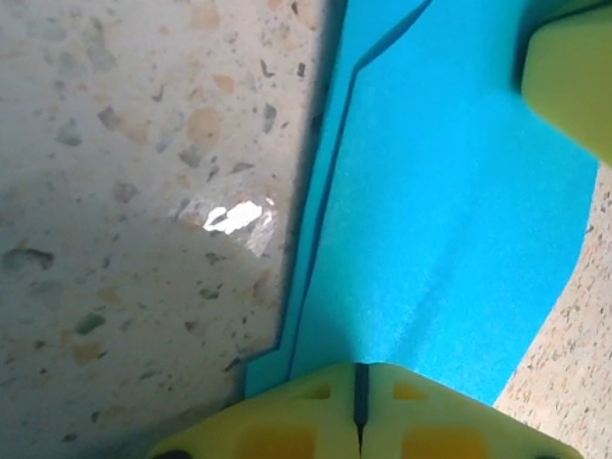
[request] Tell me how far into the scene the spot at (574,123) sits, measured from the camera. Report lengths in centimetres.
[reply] 9.1 cm.
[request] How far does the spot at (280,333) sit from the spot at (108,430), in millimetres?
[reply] 26 mm.
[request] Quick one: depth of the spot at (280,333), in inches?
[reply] 3.3 in.
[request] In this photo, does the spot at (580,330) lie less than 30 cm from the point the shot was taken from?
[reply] Yes.
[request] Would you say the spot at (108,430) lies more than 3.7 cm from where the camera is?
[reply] Yes.
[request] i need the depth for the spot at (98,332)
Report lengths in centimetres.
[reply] 6.5 cm.
